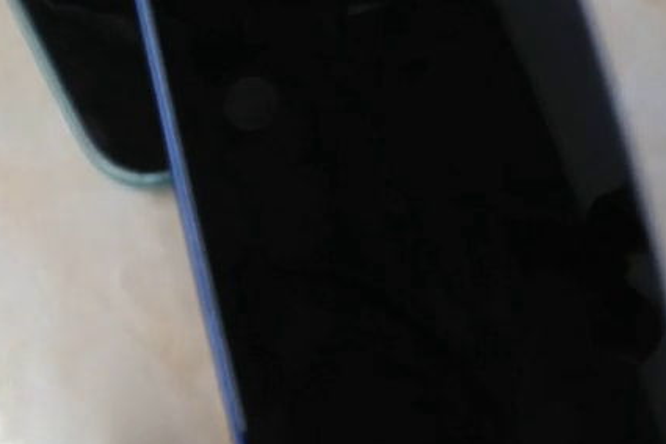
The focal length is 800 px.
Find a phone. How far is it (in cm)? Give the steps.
Position in the image: (430, 278)
Edges: (194, 266), (630, 172)
Apparent size = √((630 - 194)² + (266 - 172)²) = 446 px
Physical size ≈ 7.4 cm
Distance from the camera = focal length × physical size / apparent size = 800 × 7.4 / 446 = 13.3 cm
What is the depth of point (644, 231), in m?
0.126
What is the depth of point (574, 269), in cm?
12.3
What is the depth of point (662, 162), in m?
0.133
